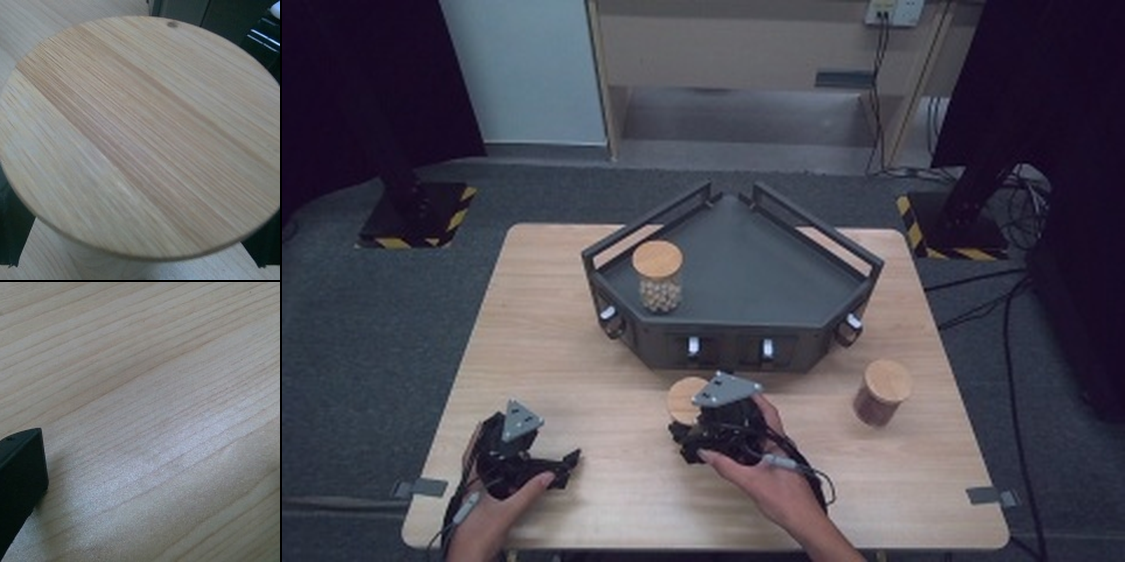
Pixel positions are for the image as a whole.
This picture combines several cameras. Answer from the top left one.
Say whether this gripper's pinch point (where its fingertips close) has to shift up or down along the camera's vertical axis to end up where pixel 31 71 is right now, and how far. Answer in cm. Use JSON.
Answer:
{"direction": "up", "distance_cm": 2.7}

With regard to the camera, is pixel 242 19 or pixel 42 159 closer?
pixel 42 159

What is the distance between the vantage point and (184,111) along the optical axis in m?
0.07

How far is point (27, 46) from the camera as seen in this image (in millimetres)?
207

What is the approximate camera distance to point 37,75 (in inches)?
2.80

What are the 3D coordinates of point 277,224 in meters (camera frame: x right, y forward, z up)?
(0.037, 0.074, -0.023)

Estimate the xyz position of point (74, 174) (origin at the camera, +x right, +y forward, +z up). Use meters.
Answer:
(-0.015, 0.056, -0.008)

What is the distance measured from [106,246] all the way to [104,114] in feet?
0.10

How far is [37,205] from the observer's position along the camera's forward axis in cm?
5.2

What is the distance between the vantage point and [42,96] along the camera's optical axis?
67mm

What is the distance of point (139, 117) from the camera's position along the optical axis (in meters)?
0.07

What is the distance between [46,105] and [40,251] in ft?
0.30

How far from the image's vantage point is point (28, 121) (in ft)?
0.20

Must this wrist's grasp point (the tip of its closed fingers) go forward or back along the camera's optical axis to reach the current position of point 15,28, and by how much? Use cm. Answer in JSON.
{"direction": "forward", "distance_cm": 10.6}

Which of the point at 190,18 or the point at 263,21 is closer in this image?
the point at 263,21

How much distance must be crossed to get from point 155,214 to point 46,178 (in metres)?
0.03

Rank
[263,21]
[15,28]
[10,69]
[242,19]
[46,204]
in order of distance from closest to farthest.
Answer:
[46,204] < [263,21] < [242,19] < [10,69] < [15,28]

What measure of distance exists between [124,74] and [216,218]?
0.04m

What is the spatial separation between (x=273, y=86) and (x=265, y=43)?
0.112 feet

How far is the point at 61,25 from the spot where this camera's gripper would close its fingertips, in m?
0.18

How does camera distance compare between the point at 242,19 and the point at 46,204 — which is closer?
the point at 46,204

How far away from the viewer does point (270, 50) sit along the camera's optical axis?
101 mm

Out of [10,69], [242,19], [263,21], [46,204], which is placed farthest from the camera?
[10,69]

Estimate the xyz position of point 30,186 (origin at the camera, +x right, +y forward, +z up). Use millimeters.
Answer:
(-24, 54, -10)

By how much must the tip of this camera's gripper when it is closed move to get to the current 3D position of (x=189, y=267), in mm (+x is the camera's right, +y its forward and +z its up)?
(31, 18, -57)

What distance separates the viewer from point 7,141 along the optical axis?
0.06m
